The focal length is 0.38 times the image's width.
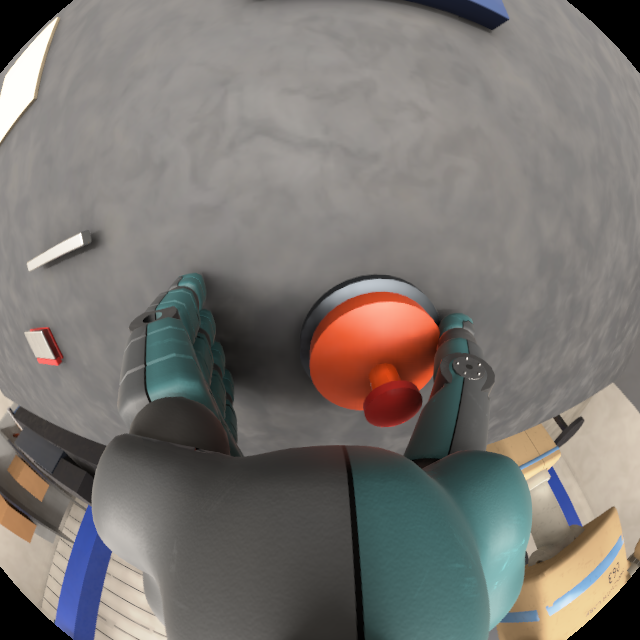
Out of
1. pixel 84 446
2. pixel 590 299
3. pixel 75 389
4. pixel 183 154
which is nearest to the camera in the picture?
pixel 183 154

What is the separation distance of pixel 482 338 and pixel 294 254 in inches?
7.47

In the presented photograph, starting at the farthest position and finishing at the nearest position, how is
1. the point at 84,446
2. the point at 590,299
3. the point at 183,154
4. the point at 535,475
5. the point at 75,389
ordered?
the point at 84,446 → the point at 535,475 → the point at 75,389 → the point at 590,299 → the point at 183,154

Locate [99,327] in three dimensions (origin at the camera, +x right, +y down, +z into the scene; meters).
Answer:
(-0.232, 0.008, 0.182)

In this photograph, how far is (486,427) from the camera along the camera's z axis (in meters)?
0.079

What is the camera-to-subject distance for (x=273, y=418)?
24.0 cm

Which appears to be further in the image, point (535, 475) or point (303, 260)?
point (535, 475)

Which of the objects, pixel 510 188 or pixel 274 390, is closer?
pixel 510 188

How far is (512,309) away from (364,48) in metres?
0.253

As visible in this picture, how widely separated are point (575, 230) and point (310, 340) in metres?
0.301

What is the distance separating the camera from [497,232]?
0.495ft

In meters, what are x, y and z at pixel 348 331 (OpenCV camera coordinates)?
(0.018, 0.007, 0.151)

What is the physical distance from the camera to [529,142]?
0.109m

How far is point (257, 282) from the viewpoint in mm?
169

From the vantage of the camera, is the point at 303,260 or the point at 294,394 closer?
the point at 303,260

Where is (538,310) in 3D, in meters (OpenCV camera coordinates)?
(0.234, -0.010, 0.187)

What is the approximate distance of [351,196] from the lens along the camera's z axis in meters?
0.142

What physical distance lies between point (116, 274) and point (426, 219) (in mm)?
254

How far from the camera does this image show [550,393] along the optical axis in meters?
0.264

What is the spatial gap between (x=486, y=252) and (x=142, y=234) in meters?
0.272

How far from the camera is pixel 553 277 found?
0.552 feet

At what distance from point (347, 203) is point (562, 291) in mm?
262

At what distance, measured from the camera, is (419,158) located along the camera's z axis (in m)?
0.128
